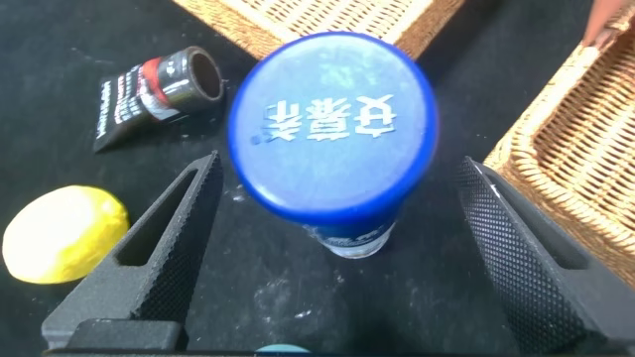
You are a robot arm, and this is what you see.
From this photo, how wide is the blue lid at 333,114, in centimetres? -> 4.8 cm
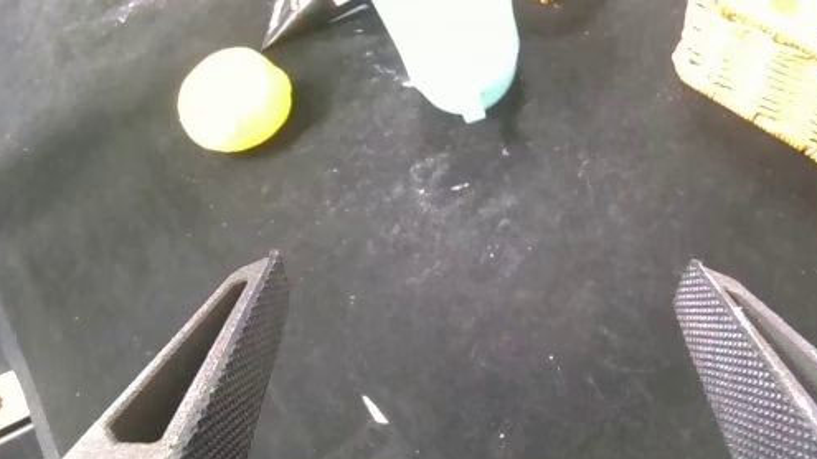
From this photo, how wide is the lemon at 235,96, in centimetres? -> 8.0 cm
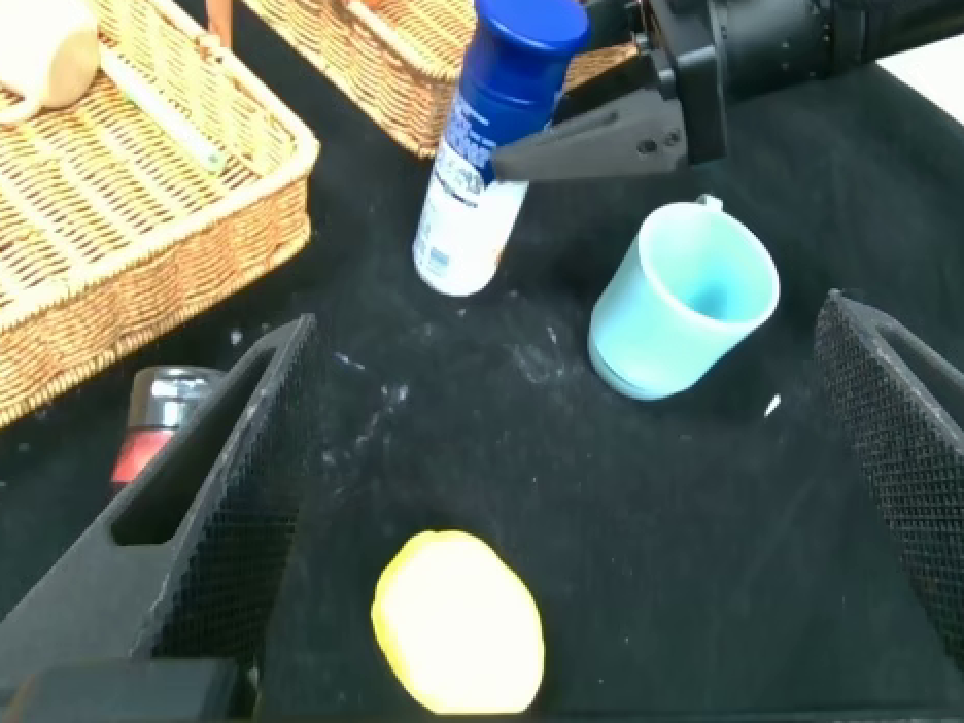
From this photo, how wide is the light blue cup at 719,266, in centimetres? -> 7.0 cm
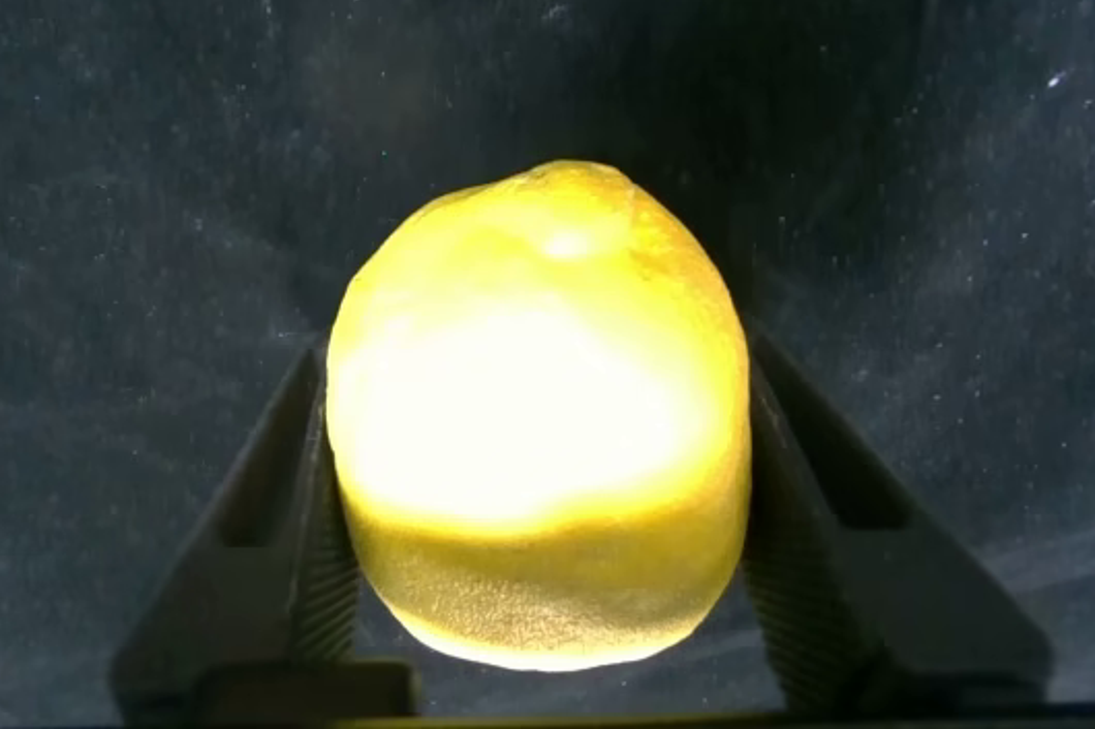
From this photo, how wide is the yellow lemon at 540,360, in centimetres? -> 5.4 cm
